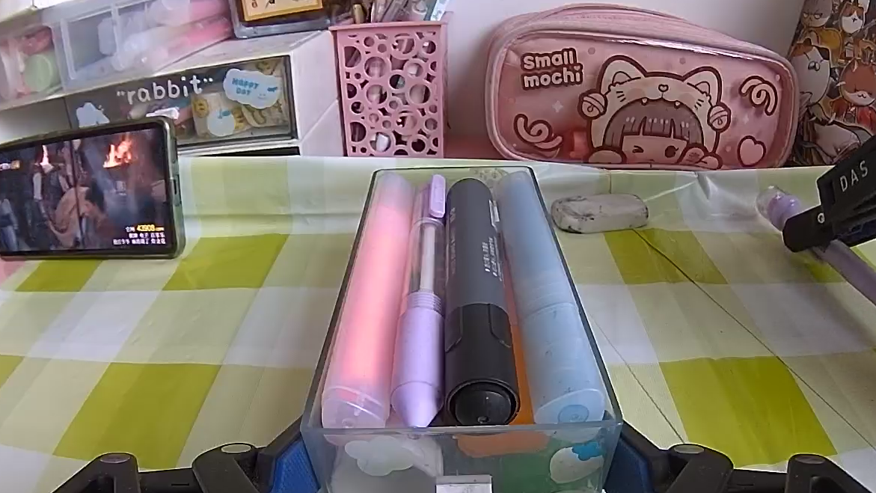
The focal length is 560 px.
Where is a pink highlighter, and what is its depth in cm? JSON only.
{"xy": [357, 369], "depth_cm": 13.7}
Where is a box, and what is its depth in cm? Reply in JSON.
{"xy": [527, 474], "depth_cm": 12.5}
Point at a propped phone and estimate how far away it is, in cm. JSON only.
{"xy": [99, 191], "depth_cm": 26.4}
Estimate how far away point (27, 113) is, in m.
0.25
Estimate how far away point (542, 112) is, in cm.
34.1
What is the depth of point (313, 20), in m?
0.32
